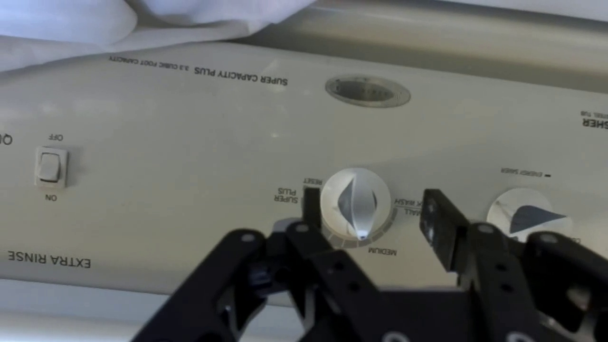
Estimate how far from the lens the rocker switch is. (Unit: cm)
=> 19 centimeters.
